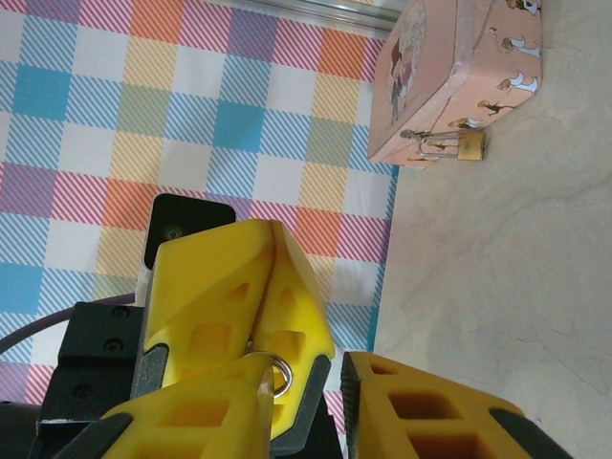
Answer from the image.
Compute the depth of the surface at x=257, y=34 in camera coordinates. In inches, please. ~27.7 inches.
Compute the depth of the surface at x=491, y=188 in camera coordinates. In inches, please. ~15.4 inches.
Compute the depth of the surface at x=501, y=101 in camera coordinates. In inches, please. ~14.2 inches.
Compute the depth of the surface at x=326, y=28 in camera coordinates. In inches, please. ~28.4 inches.
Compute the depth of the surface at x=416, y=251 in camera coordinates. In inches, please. ~21.7 inches.
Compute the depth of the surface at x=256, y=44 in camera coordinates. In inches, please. ~27.7 inches.
